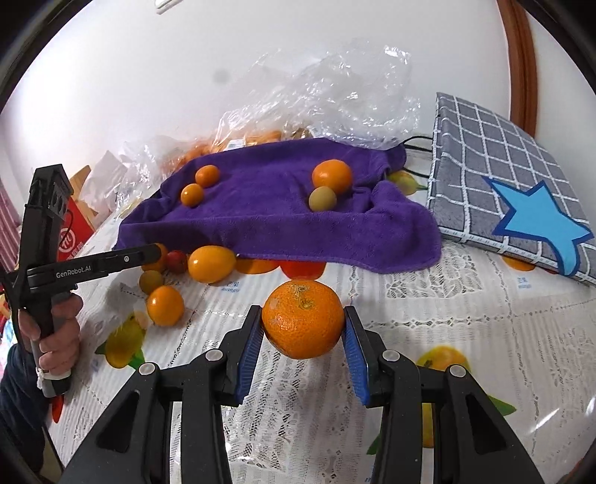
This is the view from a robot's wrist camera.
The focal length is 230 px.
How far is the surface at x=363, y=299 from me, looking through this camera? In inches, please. roughly 6.0 in
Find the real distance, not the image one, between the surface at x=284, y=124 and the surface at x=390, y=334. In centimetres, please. roughly 41.3 cm
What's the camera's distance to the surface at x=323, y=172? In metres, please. roughly 0.226 m
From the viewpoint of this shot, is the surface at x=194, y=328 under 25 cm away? yes
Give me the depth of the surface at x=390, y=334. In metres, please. roughly 0.130 m
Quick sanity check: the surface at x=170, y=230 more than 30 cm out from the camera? no
